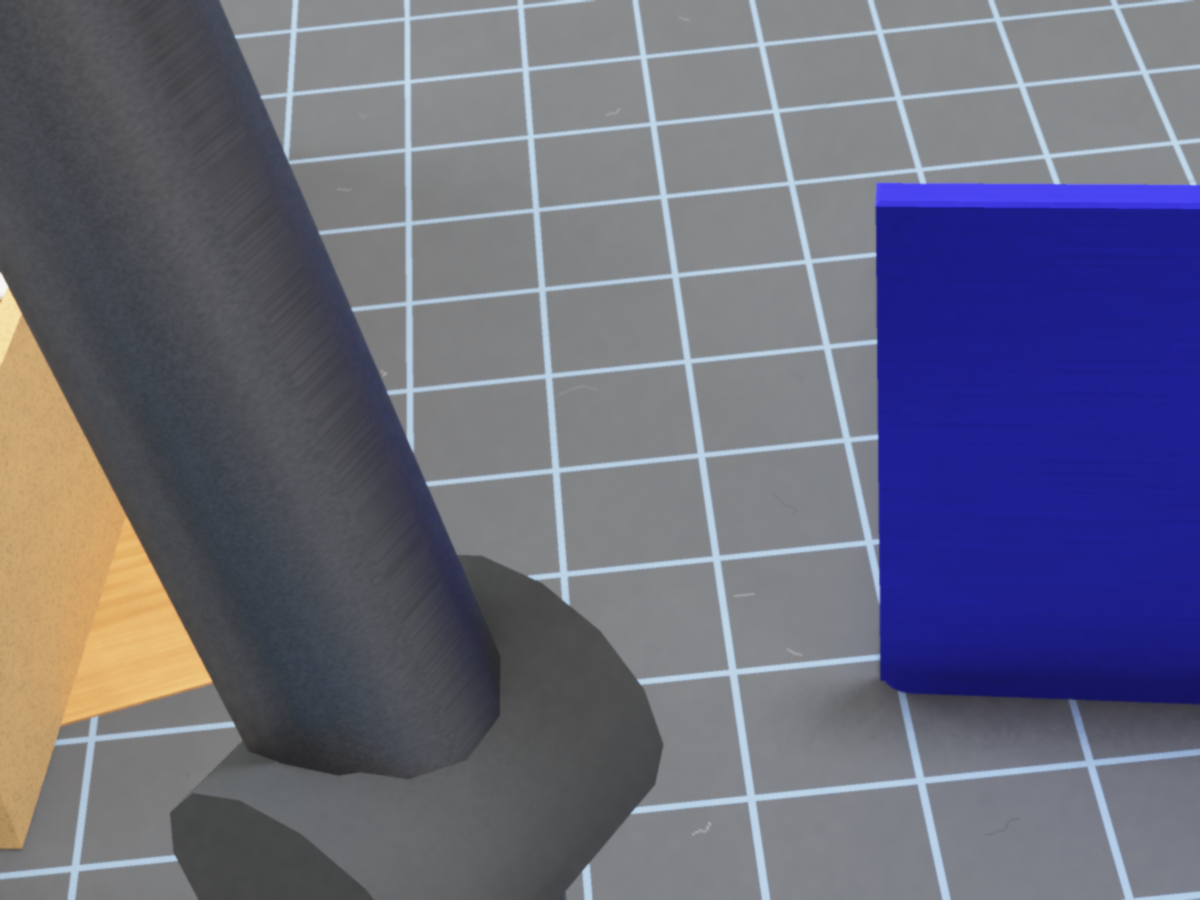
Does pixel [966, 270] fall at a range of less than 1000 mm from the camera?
Yes

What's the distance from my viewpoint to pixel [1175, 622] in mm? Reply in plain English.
The z-distance from the camera to pixel [1175, 622] is 696 mm.

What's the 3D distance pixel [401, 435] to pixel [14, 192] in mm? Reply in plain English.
The distance from pixel [401, 435] to pixel [14, 192] is 90 mm.

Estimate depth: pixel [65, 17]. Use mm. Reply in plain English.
Seen from the camera, pixel [65, 17] lies at a depth of 363 mm.

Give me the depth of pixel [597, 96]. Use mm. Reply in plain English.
The range from the camera to pixel [597, 96] is 1011 mm.

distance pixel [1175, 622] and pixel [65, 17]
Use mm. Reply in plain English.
Straight-line distance, pixel [1175, 622] to pixel [65, 17]: 438 mm.

